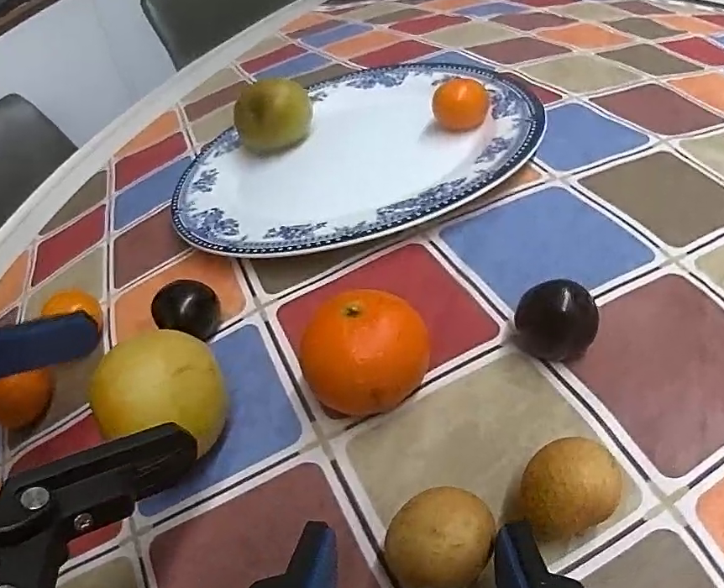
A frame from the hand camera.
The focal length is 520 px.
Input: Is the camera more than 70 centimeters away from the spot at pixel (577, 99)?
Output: No.
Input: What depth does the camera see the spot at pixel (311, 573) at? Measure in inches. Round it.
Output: 4 inches.
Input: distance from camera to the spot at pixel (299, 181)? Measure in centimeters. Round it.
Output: 29 centimeters.
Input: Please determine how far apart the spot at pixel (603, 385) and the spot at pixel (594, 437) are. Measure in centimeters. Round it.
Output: 2 centimeters.
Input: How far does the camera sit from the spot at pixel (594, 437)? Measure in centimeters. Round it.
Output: 14 centimeters.
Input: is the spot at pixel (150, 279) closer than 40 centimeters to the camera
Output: Yes.
